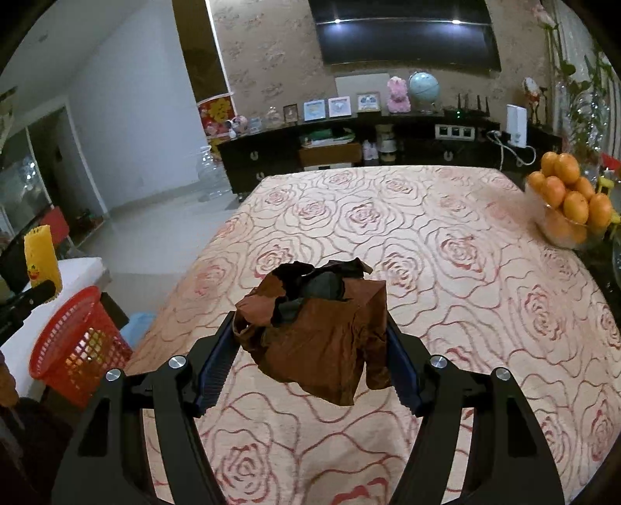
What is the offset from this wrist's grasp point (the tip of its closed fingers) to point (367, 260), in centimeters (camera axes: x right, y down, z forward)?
(7.4, -3.1, 16.8)

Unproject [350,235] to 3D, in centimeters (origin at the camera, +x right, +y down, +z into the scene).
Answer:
(6.2, -3.0, 34.7)

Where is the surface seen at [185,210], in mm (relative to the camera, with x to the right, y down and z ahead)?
(-1021, -379, 1787)

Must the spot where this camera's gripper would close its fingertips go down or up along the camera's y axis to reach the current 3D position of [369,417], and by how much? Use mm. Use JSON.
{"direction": "down", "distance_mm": 90}

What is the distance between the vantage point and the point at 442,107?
3.862 feet

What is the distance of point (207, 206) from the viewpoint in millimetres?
1720

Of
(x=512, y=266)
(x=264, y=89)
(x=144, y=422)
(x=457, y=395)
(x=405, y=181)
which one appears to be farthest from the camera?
(x=264, y=89)

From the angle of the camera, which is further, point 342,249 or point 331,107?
point 331,107

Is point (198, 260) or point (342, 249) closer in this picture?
point (342, 249)

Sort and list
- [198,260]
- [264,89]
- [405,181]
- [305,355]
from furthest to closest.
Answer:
[264,89], [405,181], [198,260], [305,355]

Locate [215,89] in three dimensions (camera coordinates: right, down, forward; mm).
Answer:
(-732, -1313, 1453)

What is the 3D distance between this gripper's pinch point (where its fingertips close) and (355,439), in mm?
109

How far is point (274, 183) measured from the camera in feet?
1.918

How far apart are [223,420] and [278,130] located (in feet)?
4.517

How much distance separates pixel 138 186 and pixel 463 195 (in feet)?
10.116

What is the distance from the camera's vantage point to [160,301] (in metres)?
0.958

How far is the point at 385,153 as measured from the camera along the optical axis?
135.5cm

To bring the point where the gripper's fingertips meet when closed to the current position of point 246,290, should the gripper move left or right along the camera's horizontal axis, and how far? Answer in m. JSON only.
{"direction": "left", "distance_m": 0.080}

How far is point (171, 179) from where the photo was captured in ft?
6.942

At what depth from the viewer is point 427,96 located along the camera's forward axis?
990 millimetres

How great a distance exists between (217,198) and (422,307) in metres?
1.859

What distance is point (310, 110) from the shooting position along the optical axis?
119.0 centimetres

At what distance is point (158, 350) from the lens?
23.7 cm

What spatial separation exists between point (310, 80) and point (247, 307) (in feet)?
5.778

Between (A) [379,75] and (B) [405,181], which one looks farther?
(A) [379,75]

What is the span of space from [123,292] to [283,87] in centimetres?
172.8

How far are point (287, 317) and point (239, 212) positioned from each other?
0.441 m
